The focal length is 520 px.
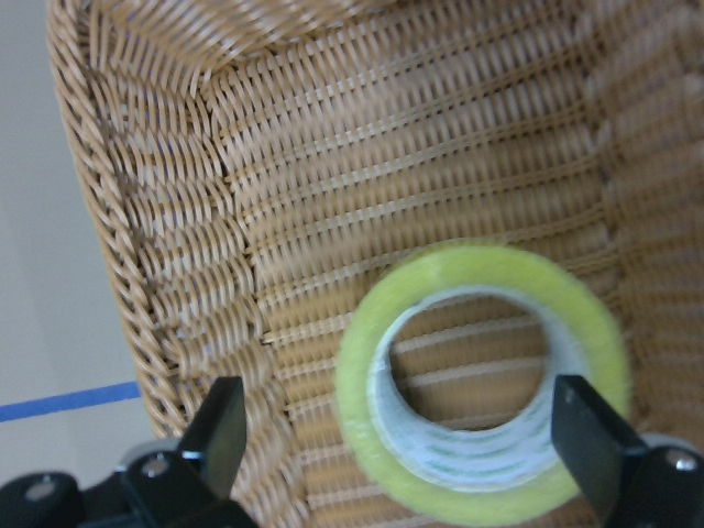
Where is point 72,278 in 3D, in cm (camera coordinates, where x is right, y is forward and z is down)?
(-17.0, 30.1, 1.0)

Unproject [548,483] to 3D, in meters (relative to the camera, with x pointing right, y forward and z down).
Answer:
(0.076, 0.208, 0.090)

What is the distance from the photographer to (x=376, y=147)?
249 millimetres

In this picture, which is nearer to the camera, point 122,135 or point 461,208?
point 122,135

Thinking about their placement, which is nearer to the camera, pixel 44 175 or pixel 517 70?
pixel 517 70

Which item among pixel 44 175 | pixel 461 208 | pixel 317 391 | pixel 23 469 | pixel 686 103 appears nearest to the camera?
pixel 686 103

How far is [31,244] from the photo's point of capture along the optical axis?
302 millimetres

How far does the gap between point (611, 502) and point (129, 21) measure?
242 mm

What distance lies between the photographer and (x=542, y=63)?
0.754 feet

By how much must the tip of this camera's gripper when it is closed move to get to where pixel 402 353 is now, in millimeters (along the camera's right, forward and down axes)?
(9, 96, 7)

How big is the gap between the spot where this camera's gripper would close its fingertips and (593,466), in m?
0.06

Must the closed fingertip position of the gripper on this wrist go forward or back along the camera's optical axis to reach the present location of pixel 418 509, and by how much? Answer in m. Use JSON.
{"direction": "forward", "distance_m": 0.060}

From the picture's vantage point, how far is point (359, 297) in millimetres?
258

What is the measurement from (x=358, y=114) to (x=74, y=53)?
12.3 cm

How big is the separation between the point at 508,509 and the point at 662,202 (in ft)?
0.45

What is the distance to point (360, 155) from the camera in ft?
0.82

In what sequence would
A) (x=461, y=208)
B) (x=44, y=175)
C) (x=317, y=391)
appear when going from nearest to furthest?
(x=461, y=208)
(x=317, y=391)
(x=44, y=175)

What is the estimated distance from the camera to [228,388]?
0.438ft

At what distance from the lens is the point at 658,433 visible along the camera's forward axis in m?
0.23

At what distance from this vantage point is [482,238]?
0.799ft

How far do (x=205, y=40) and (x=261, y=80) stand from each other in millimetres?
31

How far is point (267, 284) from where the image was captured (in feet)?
0.88

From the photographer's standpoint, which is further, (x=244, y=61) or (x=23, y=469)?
(x=23, y=469)

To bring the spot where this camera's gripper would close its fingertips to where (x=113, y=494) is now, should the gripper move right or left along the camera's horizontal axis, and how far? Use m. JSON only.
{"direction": "left", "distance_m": 0.058}

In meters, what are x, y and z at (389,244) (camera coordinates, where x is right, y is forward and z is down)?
(0.014, 0.253, -0.009)

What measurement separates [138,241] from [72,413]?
0.16m
